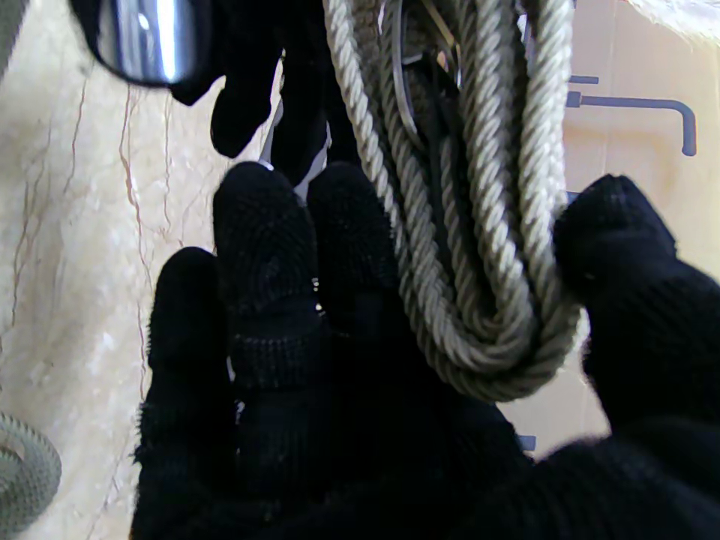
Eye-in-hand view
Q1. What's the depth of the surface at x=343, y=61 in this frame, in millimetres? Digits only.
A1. 98

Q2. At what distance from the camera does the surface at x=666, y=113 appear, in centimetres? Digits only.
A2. 39.4

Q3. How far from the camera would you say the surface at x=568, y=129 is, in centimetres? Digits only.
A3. 40.8

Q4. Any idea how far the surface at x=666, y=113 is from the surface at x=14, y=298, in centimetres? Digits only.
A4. 56.1

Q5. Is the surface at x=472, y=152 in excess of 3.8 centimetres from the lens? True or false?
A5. True.

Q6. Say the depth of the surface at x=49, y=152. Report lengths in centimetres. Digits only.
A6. 25.6

